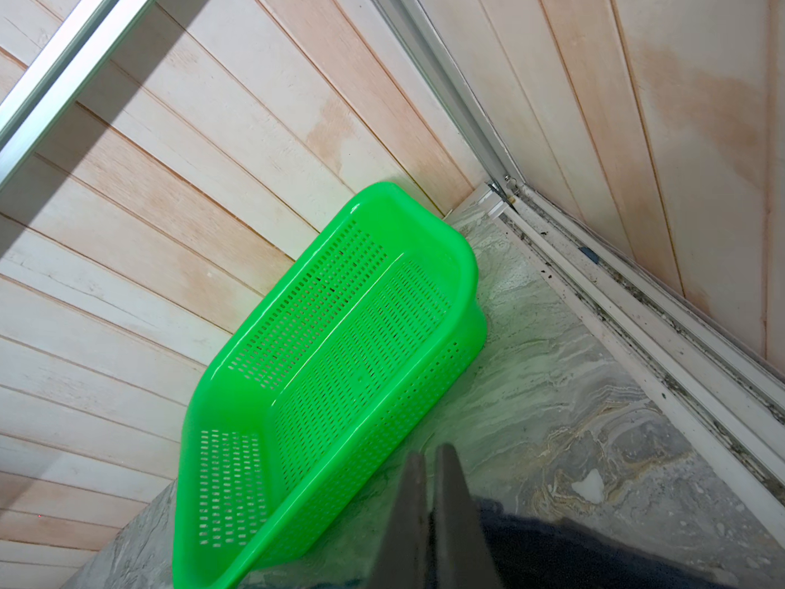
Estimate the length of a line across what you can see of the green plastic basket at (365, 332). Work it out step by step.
True size ≈ 36.8 cm
Edge pixels: (174, 553), (453, 231)
Apparent size = √((453 − 174)² + (553 − 231)²) = 426 px
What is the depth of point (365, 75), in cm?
41.8
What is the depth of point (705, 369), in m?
0.292
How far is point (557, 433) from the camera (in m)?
0.289
